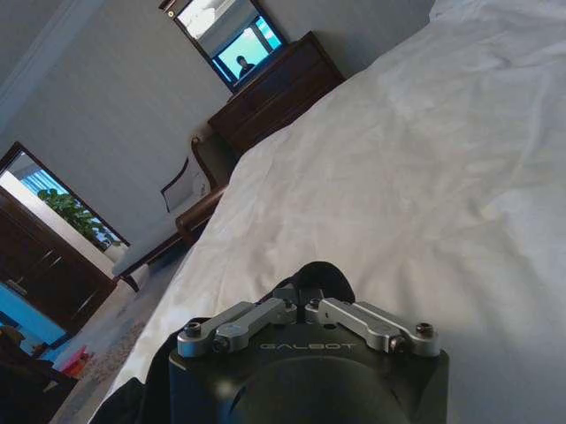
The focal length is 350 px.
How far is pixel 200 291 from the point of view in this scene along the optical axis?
0.64 m

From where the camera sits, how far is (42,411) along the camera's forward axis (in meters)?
2.67

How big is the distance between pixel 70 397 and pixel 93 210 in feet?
7.27

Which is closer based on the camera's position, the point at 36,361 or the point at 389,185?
the point at 389,185

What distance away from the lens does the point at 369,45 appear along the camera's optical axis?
3.05m

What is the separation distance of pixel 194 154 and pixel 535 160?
2.81 m

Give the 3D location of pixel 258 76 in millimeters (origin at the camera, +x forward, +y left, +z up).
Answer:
(2824, 164, 1132)

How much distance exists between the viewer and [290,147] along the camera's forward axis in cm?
108.8

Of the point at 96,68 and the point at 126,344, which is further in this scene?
the point at 96,68

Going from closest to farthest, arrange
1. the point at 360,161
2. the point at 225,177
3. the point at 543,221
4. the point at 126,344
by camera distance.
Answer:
the point at 543,221
the point at 360,161
the point at 126,344
the point at 225,177

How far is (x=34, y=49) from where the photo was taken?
331.9cm

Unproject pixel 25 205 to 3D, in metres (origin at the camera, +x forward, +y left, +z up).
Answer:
(4.365, 3.227, 0.116)

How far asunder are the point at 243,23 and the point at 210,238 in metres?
2.74

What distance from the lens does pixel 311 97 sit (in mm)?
2856

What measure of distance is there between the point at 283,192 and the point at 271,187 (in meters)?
0.09

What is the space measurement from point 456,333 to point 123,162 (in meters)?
4.09

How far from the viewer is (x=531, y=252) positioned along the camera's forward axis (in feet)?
0.89

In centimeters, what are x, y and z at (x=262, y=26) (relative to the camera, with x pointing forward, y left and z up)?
(305.6, 14.6, 167.0)

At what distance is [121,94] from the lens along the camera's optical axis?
3491 millimetres

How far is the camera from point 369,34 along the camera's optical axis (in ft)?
9.86

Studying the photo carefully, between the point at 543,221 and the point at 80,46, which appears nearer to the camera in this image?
the point at 543,221

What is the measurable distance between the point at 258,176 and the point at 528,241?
0.83 meters

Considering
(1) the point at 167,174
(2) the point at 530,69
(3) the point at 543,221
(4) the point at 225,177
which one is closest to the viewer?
(3) the point at 543,221
